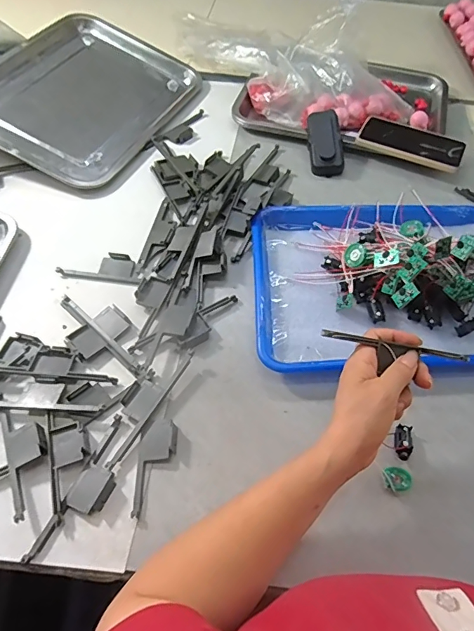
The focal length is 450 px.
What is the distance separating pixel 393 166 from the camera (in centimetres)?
68.2

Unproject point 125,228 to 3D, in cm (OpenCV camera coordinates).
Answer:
(-14.7, -11.7, 61.8)

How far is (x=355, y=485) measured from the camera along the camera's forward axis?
420 millimetres

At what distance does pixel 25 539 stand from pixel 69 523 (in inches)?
1.39

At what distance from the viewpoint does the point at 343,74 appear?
2.384ft

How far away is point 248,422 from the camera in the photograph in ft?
1.531

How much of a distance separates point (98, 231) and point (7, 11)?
29.46 inches

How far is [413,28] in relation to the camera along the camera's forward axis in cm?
97.2

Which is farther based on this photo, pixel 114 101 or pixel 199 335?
pixel 114 101

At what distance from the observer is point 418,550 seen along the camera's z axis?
15.12 inches

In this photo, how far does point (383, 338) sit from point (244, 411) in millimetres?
170

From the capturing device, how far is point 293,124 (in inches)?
29.10

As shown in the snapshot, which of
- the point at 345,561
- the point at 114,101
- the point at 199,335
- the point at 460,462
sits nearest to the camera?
the point at 345,561

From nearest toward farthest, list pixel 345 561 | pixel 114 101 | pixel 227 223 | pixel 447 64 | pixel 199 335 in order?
pixel 345 561
pixel 199 335
pixel 227 223
pixel 114 101
pixel 447 64

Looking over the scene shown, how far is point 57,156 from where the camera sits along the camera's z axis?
2.285 feet

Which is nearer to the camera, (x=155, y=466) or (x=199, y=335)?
(x=155, y=466)

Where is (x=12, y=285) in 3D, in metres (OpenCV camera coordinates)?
(-0.269, -0.037, 0.575)

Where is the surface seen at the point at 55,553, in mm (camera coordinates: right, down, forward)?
(-155, 207, 409)

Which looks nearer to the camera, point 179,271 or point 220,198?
point 179,271

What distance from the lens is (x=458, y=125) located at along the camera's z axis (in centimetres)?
75.6

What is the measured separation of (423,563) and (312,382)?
0.646 ft

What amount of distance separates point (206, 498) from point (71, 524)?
4.76 inches

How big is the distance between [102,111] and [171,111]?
4.41 inches
